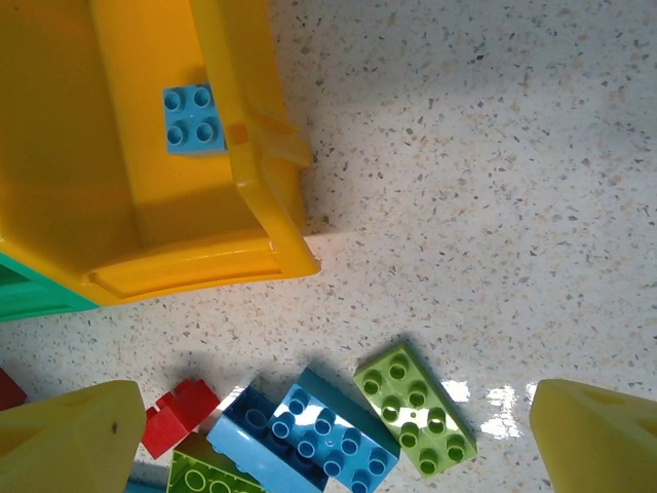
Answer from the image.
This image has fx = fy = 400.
<question>From the camera's angle, does the lime brick @ (416, 408) head right if it's pushed at the small blue square brick @ (195, 118)?</question>
<answer>no</answer>
<question>Which side of the long blue brick @ (329, 431) needs a block so the small blue square brick @ (195, 118) can't slide sideways into it, left or right, from the camera's view?</question>
<answer>left</answer>
